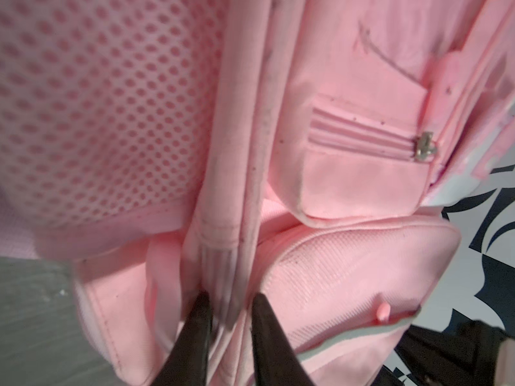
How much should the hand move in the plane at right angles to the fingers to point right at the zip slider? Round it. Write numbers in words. Right: four inches, up: two inches.
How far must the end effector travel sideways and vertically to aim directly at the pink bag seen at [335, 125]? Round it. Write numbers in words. Right: one inch, up: three inches.
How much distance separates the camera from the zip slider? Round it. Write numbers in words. Four inches.
